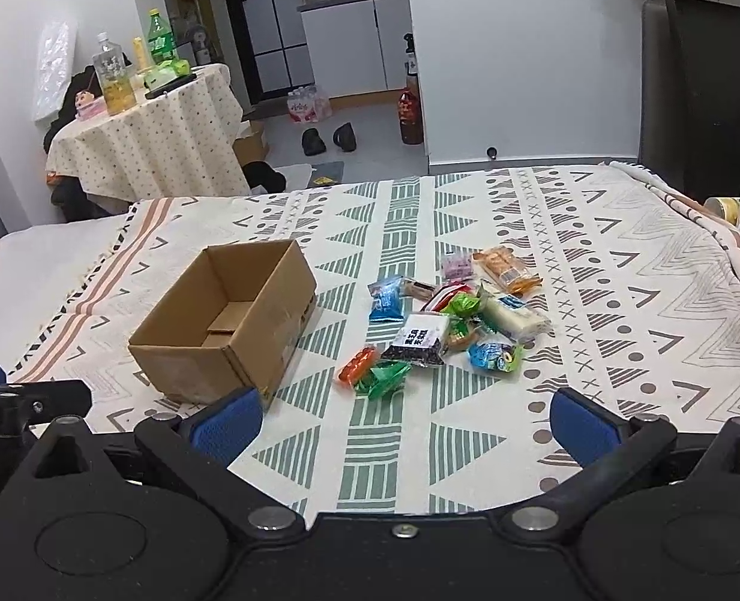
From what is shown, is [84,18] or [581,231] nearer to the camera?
[581,231]

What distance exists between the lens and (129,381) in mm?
555

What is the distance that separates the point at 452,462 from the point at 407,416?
0.240 feet

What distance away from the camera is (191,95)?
1035 millimetres

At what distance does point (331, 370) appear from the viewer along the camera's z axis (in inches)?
20.13

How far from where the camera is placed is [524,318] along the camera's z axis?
19.15 inches

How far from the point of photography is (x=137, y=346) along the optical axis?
44.8cm

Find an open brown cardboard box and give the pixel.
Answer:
[224, 324]

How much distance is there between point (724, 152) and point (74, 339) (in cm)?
122.9

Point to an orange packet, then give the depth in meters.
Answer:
[357,364], 0.487 meters

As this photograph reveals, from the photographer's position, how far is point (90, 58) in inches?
60.78

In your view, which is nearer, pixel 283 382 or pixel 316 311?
pixel 283 382

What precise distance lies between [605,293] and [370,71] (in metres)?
2.630

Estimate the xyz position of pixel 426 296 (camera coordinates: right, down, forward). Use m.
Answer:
(0.073, -0.005, 0.578)

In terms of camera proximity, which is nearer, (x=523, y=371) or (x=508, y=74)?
(x=523, y=371)

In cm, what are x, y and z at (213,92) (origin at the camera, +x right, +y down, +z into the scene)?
(-45.5, -58.4, 112.7)

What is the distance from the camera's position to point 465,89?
1.568 m

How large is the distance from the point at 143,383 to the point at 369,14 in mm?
2667

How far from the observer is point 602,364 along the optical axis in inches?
17.04
